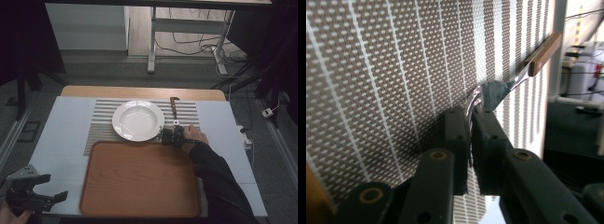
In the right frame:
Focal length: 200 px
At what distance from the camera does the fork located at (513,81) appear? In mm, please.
144mm
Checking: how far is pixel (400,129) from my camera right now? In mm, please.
78mm
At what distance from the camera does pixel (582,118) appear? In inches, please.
68.9in
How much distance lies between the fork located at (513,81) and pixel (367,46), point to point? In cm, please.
10.7cm
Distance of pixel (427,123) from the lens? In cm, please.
9.0cm
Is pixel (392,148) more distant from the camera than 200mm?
no
